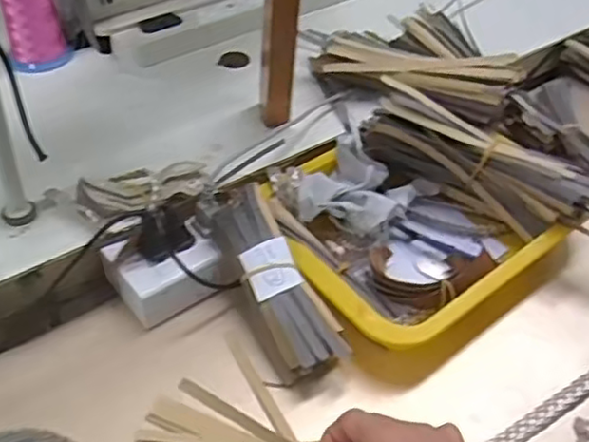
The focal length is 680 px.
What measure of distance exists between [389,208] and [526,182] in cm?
11.3

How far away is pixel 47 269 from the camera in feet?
1.745

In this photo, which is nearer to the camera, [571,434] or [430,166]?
[571,434]

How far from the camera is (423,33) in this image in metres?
0.721

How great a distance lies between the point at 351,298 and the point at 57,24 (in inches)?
17.42

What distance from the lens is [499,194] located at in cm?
57.5

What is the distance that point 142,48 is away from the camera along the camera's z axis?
27.83 inches

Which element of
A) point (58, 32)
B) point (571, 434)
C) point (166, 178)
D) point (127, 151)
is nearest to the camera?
point (571, 434)

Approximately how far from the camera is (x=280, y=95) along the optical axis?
0.628m

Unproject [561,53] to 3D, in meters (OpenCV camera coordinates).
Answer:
(0.302, -0.189, 0.771)

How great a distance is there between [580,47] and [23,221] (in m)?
0.611

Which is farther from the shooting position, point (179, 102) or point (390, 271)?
point (179, 102)

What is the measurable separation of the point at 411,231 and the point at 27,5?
1.471 feet

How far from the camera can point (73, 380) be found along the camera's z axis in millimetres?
494

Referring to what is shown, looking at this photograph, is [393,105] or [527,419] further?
[393,105]

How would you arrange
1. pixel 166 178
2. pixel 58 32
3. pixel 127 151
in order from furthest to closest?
pixel 58 32 > pixel 127 151 > pixel 166 178

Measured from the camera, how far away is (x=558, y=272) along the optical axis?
584 millimetres

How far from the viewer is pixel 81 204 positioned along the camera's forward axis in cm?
55.7

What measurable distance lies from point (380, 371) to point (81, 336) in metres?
0.231

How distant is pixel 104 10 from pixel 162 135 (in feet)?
0.622

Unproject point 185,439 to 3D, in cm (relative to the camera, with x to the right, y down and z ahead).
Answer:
(-7.4, 14.8, 46.2)

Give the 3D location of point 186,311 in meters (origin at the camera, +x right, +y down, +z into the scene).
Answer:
(-0.086, 0.071, 0.536)

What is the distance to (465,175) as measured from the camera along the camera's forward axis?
0.585m
